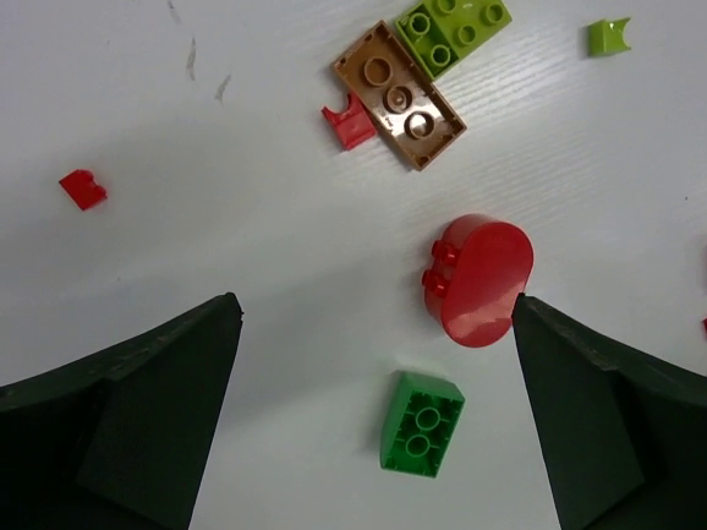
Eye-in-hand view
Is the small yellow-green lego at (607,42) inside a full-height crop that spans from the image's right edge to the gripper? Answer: Yes
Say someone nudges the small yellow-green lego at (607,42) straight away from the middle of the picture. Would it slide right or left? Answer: Right
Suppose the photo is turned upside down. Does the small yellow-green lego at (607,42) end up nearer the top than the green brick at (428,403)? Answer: No
